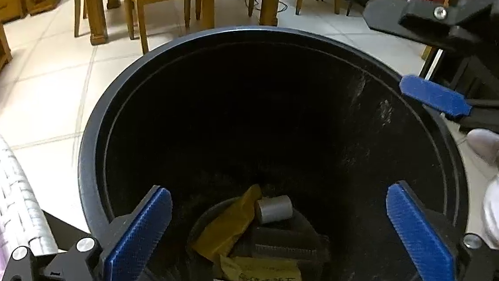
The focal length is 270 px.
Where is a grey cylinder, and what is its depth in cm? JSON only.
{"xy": [274, 209], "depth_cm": 36.9}
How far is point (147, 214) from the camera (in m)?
0.087
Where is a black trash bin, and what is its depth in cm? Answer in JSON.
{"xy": [241, 38], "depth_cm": 25.4}
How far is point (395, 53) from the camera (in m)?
2.089
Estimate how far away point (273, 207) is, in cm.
37.1
